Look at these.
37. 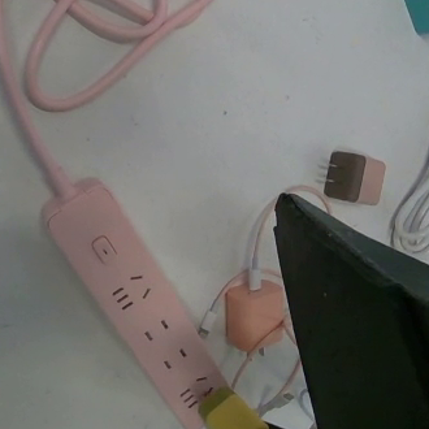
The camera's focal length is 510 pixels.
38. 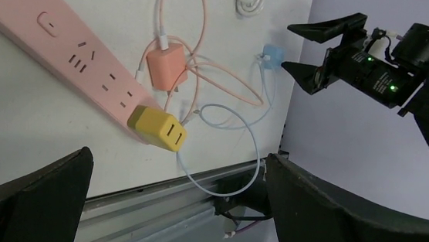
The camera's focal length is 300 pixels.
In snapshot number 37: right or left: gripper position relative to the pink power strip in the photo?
right
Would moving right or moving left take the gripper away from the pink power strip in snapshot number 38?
right
